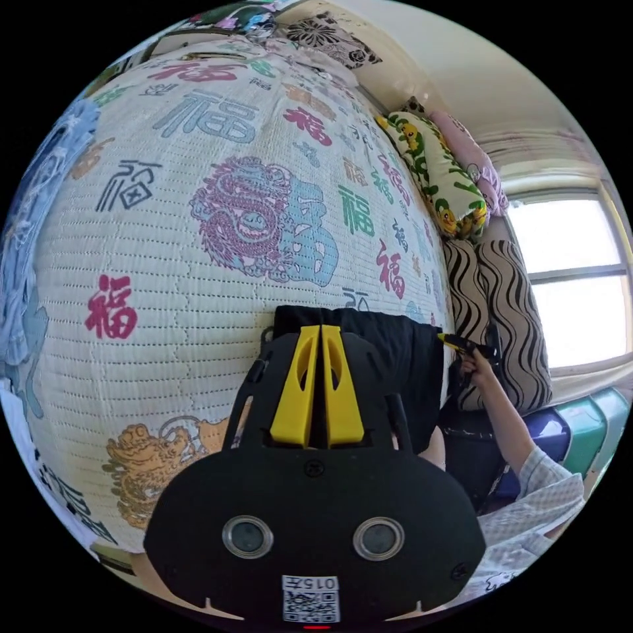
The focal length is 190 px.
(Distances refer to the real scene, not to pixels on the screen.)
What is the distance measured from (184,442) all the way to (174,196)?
23.0 cm

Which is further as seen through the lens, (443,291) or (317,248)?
(443,291)

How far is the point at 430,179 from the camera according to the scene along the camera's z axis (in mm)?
751

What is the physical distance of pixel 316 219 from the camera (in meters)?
0.24

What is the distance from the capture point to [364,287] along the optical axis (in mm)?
300

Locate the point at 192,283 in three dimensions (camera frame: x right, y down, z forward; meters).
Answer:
(-0.111, -0.035, 0.140)

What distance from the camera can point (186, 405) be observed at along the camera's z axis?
0.13 m

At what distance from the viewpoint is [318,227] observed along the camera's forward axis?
242 mm

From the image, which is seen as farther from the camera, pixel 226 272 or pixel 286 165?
pixel 286 165

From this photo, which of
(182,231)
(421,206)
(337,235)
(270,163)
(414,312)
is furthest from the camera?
(421,206)

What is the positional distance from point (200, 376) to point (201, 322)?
0.05m

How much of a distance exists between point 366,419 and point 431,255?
835 mm

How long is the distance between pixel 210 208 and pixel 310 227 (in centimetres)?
13.0

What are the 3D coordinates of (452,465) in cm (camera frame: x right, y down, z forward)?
(56.8, 60.0, 52.1)

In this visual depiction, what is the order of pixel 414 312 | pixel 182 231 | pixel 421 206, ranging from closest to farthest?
1. pixel 182 231
2. pixel 414 312
3. pixel 421 206

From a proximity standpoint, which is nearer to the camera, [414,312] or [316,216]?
[316,216]

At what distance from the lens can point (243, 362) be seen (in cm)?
16.7

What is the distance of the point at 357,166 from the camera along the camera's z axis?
34.7cm

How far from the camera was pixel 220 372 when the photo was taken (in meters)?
0.15

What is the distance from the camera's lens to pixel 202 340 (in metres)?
0.14

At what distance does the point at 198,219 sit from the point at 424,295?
1.910 feet

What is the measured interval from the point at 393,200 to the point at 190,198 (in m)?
0.52

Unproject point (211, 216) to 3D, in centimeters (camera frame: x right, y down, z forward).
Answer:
(-10.7, -10.6, 14.9)
